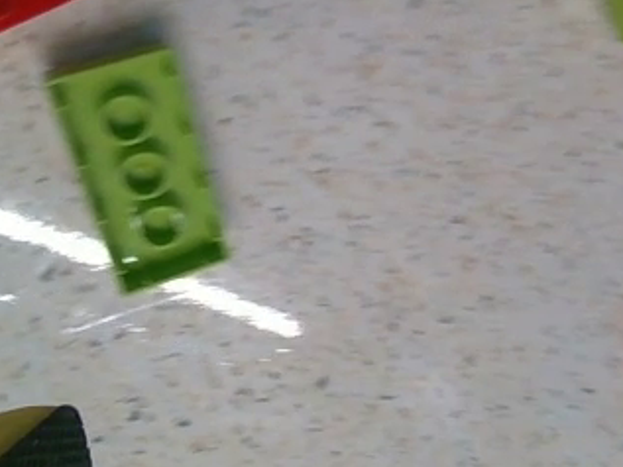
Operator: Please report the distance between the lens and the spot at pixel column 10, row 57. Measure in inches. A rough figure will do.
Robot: Somewhere near 7 in.
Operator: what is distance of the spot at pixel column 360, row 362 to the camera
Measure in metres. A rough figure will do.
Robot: Close to 0.27 m.
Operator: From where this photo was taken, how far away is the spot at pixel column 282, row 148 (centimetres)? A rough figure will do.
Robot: Estimated at 22 cm.
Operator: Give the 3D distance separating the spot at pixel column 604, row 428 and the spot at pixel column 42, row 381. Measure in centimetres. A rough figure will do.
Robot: About 23 cm.
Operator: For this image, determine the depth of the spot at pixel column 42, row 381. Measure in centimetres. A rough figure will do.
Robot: I'd say 23 cm.
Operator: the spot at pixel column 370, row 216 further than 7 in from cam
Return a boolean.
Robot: true
